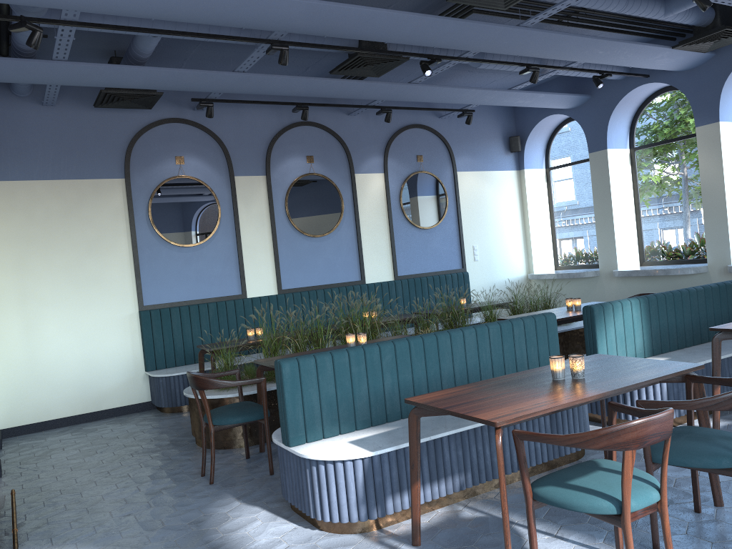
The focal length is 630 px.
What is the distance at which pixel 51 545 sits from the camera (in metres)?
3.69

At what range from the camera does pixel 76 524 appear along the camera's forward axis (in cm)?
399

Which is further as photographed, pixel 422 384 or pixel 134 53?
pixel 134 53

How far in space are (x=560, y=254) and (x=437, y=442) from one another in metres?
7.41

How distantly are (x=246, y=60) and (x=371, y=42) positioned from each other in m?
1.27

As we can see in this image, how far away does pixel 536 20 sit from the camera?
5.74 meters

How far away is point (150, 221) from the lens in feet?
24.2

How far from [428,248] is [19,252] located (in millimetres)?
5297

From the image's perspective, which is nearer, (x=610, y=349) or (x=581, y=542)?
(x=581, y=542)

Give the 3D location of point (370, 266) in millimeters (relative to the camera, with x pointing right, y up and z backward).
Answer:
(65, 105, -8851)

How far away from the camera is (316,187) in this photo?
8457mm

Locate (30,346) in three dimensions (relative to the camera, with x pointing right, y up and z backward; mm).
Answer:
(-3570, -764, -6743)

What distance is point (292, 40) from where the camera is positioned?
6.01 meters

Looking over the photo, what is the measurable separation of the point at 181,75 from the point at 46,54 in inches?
62.3

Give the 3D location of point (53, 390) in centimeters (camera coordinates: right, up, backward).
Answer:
(-337, -125, -684)

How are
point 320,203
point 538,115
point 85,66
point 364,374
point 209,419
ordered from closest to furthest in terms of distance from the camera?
point 364,374 → point 209,419 → point 85,66 → point 320,203 → point 538,115

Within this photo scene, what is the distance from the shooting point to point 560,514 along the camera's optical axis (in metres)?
3.43

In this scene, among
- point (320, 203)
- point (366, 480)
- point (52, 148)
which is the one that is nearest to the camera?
point (366, 480)

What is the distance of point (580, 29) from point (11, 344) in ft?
23.7

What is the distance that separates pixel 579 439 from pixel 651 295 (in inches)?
130

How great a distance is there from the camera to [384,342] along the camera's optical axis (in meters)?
4.00

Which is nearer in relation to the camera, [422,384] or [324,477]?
[324,477]

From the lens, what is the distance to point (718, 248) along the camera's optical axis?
7.57 m
